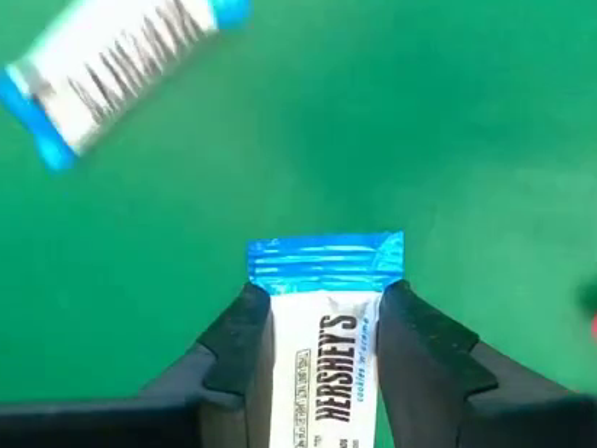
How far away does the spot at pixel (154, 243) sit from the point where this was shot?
18.2 cm

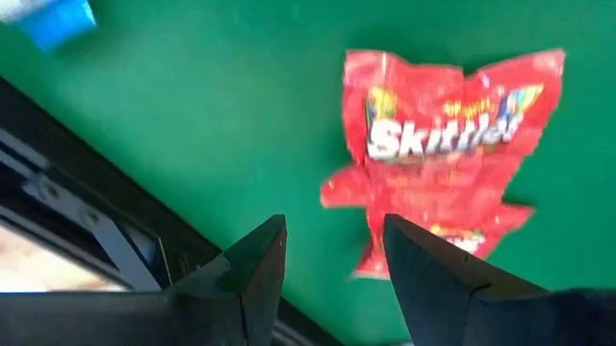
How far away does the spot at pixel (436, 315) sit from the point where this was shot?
7.2 cm

